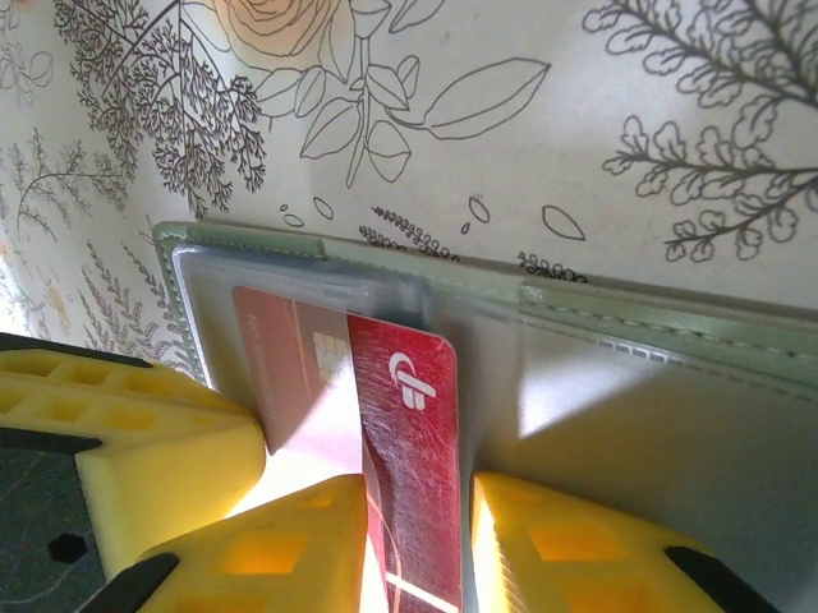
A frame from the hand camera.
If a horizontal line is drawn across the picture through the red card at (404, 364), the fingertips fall below it.
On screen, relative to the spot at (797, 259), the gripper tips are lower.
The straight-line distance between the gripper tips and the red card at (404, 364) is 1.1 in.
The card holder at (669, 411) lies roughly 1.9 in from the fingertips.
